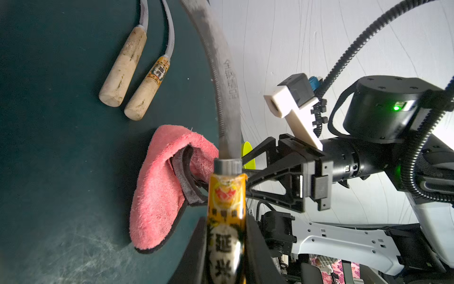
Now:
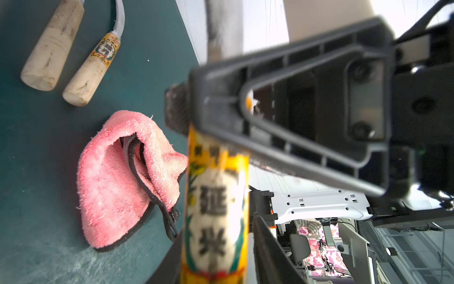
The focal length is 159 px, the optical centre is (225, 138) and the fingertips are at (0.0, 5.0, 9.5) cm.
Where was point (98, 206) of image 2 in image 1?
[149, 212]
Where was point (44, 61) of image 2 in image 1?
[117, 84]
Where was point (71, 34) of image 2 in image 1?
[136, 59]
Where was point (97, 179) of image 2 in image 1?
[154, 187]
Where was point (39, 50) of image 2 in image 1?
[114, 74]
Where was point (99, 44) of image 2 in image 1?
[154, 67]
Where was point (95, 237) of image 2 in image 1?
[141, 239]
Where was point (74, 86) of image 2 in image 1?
[134, 104]
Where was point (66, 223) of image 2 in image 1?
[113, 223]
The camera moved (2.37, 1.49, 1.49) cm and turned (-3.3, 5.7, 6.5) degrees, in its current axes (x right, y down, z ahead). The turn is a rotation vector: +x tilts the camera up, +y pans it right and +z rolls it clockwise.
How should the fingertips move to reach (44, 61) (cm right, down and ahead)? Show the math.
Match in image 1: (117, 84)
Lens distortion: small
With the camera's turn undone = (117, 84) rotated by (3.3, -5.7, -6.5) degrees = (83, 84)
Shift in x = 83 - 44 = 39 px
Pixels from centre = 83 - 225 = -142 px
Depth = (focal length * move right - pixels from centre * move ahead) / shift = (159 * 2.37 - (-142) * 1.49) / 39 = (376.83 - (-211.58)) / 39 = 588.41 / 39 = 15.1 cm
Right of the camera: about -17.2 cm
Down from the camera: about -6.8 cm
From the fingertips = (right, down, depth) - fingertips = (-17.2, -6.8, 15.1) - (0.0, 5.0, 9.5) = (-17.2, -11.8, 5.6) cm
Between the fingers? no
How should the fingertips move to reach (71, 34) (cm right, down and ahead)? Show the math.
Match in image 1: (136, 59)
Lens distortion: small
With the camera's turn undone = (136, 59) rotated by (3.3, -5.7, -6.5) degrees = (101, 54)
Shift in x = 101 - 71 = 30 px
Pixels from centre = 101 - 225 = -124 px
Depth = (focal length * move right - pixels from centre * move ahead) / shift = (159 * 2.37 - (-124) * 1.49) / 30 = (376.83 - (-184.76)) / 30 = 561.59 / 30 = 18.7 cm
Right of the camera: about -18.2 cm
Down from the camera: about -11.5 cm
From the fingertips = (right, down, depth) - fingertips = (-18.2, -11.5, 18.7) - (0.0, 5.0, 9.5) = (-18.2, -16.5, 9.2) cm
Between the fingers? no
